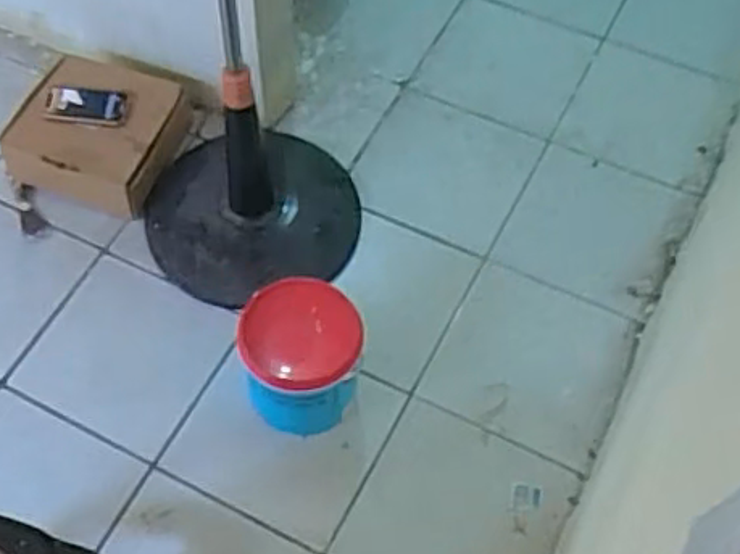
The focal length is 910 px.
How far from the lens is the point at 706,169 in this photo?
1676 millimetres

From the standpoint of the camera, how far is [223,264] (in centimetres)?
155.4

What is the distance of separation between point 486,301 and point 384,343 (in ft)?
0.659

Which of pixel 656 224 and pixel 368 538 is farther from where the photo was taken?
pixel 656 224

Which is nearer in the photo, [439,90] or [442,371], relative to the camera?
[442,371]

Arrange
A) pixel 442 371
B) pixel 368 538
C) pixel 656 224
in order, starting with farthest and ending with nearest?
1. pixel 656 224
2. pixel 442 371
3. pixel 368 538

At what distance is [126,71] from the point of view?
1.656 m

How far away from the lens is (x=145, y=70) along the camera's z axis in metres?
1.662

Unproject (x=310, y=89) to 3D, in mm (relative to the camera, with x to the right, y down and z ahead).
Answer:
(-114, -349, 1739)

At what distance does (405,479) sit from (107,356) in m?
0.522

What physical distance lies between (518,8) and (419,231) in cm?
58.5

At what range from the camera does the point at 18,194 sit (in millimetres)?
1567

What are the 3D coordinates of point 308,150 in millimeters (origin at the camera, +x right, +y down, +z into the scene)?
(-112, -225, 1659)

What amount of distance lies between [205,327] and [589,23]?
0.988m

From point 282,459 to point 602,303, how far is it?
0.595m

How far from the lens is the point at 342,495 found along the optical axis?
136.8 centimetres

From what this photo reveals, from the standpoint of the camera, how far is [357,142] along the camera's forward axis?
1.727m

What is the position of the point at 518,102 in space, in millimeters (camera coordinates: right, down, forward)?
(271, -320, 1750)

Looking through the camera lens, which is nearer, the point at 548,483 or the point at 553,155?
the point at 548,483

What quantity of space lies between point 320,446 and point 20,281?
1.897 ft

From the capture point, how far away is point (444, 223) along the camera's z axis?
1634 mm

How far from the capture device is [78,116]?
5.201 ft

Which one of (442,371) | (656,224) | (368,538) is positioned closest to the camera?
(368,538)
